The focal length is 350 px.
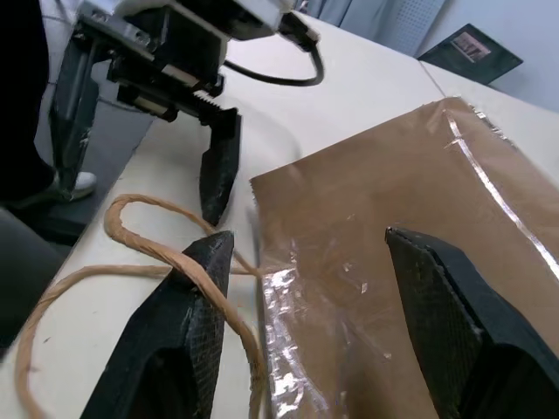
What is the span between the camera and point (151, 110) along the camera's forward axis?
21.0 cm

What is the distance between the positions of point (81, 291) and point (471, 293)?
0.151 m

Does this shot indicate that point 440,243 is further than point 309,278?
No

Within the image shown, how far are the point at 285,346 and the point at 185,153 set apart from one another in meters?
0.146

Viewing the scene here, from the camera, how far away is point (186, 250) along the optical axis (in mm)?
81

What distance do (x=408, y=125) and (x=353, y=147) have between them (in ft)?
0.095

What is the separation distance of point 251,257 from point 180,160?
0.271 ft

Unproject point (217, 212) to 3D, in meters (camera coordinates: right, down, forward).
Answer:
(-0.033, 0.001, 0.188)

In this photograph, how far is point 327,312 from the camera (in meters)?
0.139

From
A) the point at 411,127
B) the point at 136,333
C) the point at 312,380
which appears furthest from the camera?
the point at 411,127

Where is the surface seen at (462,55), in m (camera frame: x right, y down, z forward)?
(0.554, -0.464, 1.025)

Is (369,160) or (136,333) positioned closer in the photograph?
(136,333)

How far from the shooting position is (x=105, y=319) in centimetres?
14.7

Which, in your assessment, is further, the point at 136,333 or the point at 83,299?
the point at 83,299

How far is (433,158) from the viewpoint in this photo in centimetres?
14.6

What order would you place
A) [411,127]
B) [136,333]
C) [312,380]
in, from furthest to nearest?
[411,127] > [312,380] > [136,333]

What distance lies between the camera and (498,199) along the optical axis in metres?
0.124

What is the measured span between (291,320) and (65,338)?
91 mm

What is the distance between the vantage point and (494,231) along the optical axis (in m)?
0.119

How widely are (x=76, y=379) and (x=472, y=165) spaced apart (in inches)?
6.76

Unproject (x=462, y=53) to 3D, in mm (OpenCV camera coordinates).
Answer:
(555, -470, 1028)

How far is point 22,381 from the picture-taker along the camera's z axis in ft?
0.397

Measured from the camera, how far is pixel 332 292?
0.144m
